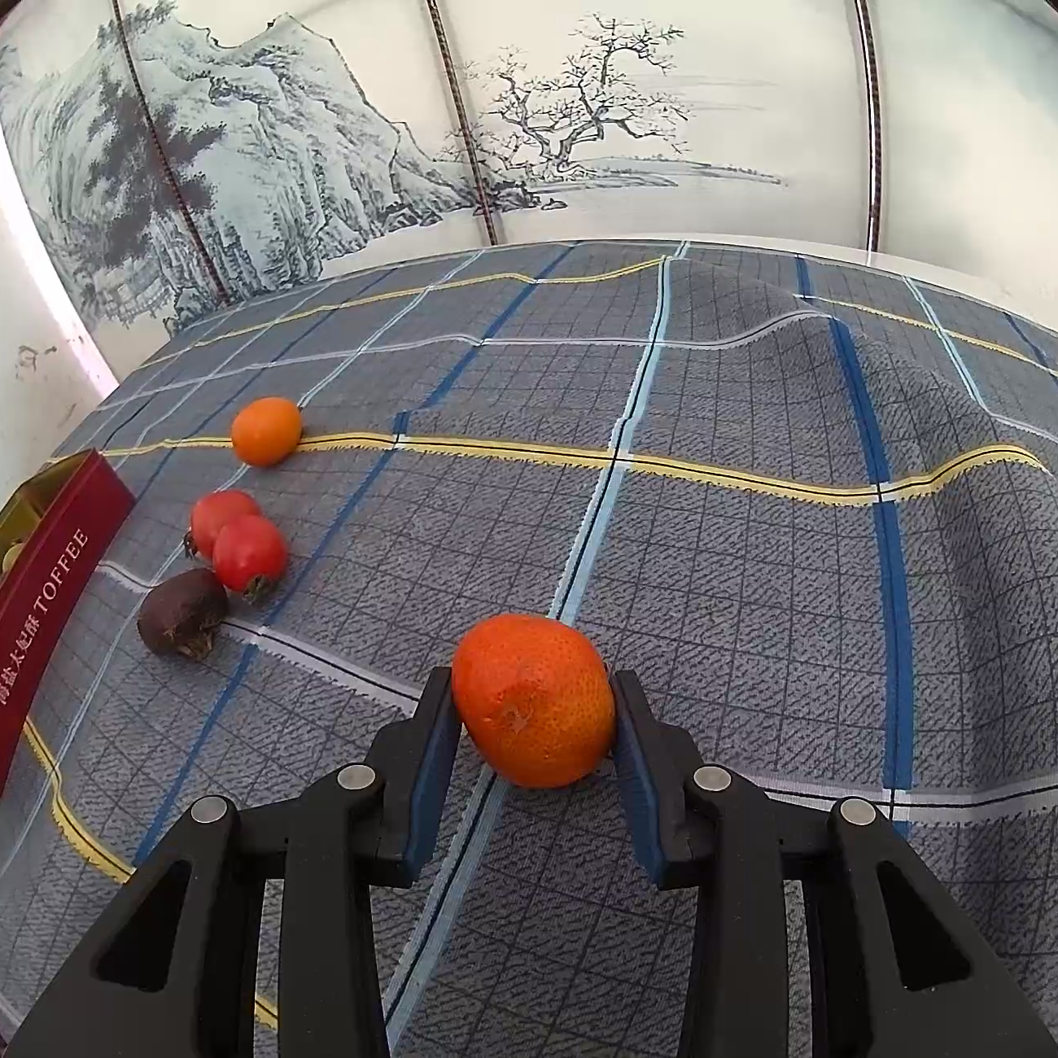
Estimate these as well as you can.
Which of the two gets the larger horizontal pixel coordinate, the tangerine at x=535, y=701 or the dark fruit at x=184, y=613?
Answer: the tangerine
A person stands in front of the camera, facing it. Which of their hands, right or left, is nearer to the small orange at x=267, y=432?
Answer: right
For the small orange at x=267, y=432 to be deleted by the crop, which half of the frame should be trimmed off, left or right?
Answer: left
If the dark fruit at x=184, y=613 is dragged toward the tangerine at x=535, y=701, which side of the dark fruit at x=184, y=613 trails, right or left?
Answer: left
